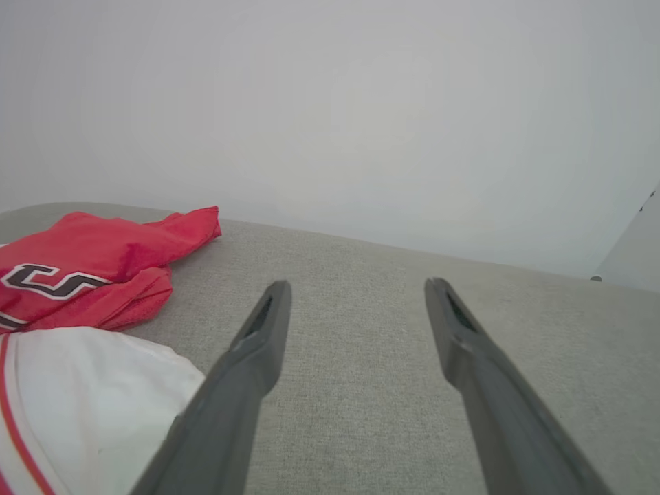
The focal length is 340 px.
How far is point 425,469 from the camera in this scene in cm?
21.3

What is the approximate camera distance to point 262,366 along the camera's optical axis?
87 mm

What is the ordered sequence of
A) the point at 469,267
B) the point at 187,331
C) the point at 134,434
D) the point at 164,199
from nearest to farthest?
the point at 134,434 → the point at 187,331 → the point at 469,267 → the point at 164,199

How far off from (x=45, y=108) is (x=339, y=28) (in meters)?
0.469

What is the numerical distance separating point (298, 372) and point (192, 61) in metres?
0.468

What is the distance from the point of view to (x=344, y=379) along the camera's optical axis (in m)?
0.258

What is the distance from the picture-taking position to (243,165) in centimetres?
58.1

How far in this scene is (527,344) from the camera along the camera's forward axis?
319 millimetres

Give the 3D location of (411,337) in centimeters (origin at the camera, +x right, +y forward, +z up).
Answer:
(7.4, 30.5, -8.3)

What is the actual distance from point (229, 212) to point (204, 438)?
58.9 centimetres

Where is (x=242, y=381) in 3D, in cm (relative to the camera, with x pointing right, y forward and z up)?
(-2.0, 7.9, -3.0)

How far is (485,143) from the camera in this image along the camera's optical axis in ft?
1.790

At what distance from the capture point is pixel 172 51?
1.598 ft

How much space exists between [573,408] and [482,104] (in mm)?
439

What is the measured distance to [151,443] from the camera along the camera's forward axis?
18.9 cm

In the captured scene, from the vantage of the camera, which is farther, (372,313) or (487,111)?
(487,111)

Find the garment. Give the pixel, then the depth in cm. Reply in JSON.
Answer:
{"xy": [60, 268], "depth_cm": 24.3}

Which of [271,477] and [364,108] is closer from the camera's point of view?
[271,477]
